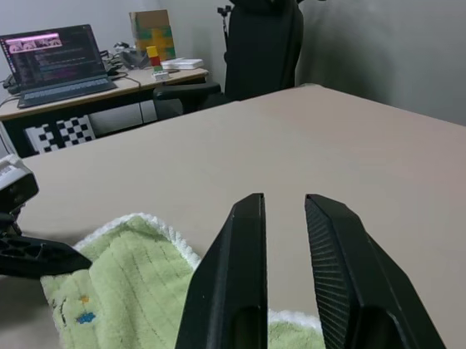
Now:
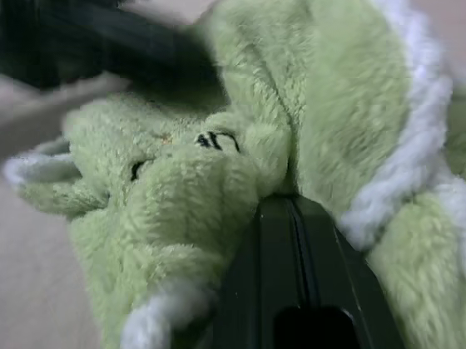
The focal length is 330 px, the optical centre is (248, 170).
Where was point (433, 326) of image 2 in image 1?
out of view
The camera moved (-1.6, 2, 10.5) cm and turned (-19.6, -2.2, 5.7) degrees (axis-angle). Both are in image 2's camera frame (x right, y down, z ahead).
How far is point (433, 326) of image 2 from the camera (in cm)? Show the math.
Same point in image 1: out of view, so can't triangulate
Depth ≈ 6.0 cm
